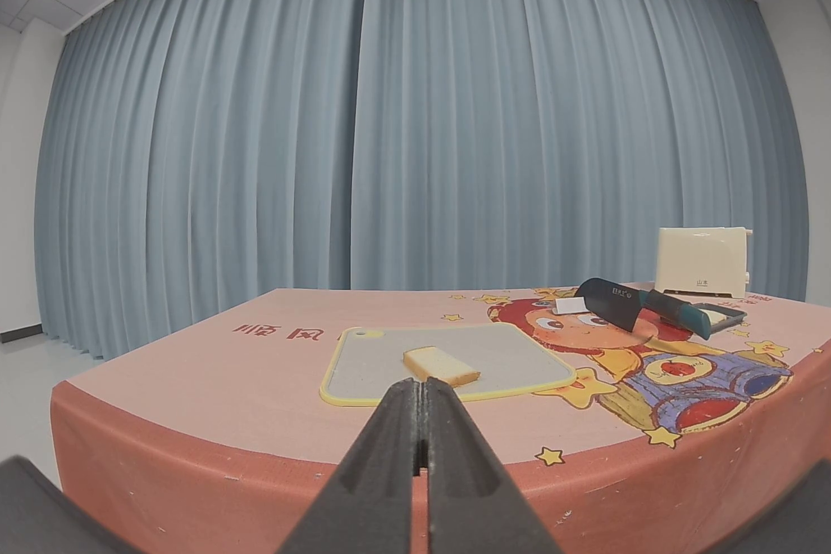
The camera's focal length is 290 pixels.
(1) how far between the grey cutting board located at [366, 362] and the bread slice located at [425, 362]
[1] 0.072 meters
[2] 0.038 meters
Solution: 1
